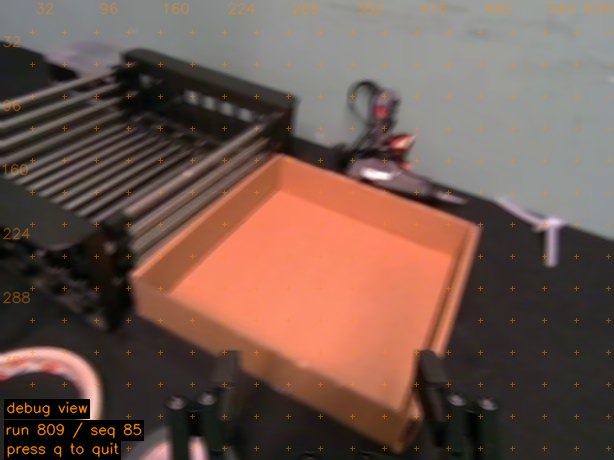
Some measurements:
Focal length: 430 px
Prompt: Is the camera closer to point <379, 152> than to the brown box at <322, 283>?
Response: nope

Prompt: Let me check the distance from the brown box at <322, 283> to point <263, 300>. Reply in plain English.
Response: approx 51 millimetres

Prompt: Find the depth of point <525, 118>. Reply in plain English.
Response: About 412 millimetres from the camera.

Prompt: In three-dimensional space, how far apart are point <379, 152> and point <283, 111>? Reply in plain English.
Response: approx 107 millimetres

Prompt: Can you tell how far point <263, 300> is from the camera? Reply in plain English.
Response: It's roughly 331 millimetres from the lens.

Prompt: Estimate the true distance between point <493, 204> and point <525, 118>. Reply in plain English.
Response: Best guess: 98 millimetres.

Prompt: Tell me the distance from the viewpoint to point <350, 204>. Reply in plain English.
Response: It's roughly 416 millimetres from the lens.

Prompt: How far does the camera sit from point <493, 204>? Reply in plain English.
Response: Depth: 468 millimetres.

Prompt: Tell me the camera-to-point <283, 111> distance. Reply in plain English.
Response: Approximately 408 millimetres.

